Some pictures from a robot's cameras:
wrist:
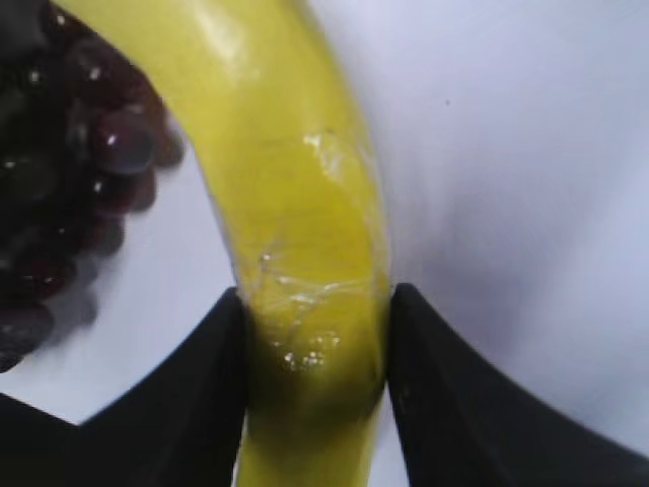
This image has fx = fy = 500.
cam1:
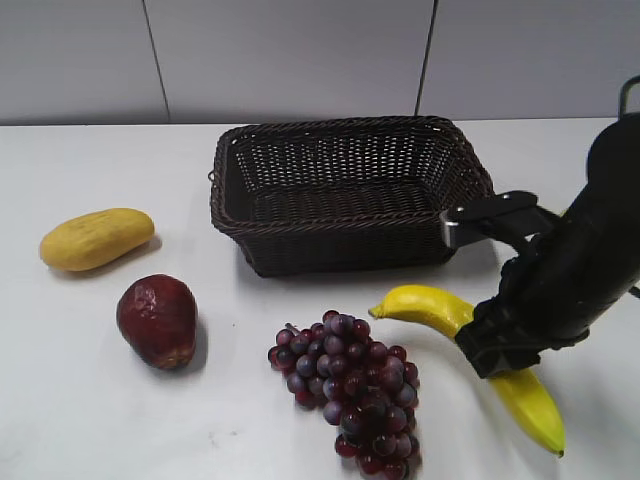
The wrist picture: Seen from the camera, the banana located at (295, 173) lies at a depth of 9.1 cm.
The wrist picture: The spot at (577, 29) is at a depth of 11.5 cm.
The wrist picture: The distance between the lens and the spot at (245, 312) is 10.3 cm.
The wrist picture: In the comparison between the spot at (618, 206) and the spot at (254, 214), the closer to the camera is the spot at (254, 214).
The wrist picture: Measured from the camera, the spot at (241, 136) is 9.1 cm away.
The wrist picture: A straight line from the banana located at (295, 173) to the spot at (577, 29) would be 7.6 cm long.
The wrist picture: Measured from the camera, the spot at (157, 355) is 15.0 cm away.
